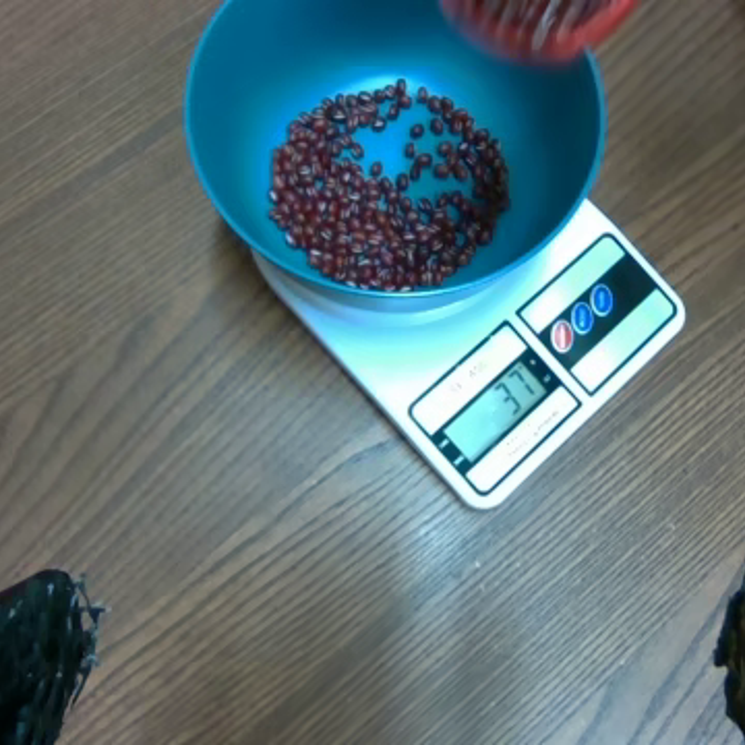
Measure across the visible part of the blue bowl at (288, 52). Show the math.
Physical size ≈ 16.1 cm
Edges: (191, 149), (601, 149)
Size in the image = 601 − 191 = 410 px
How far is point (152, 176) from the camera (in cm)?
36.5
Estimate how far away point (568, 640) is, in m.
0.31
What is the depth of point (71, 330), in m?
0.34
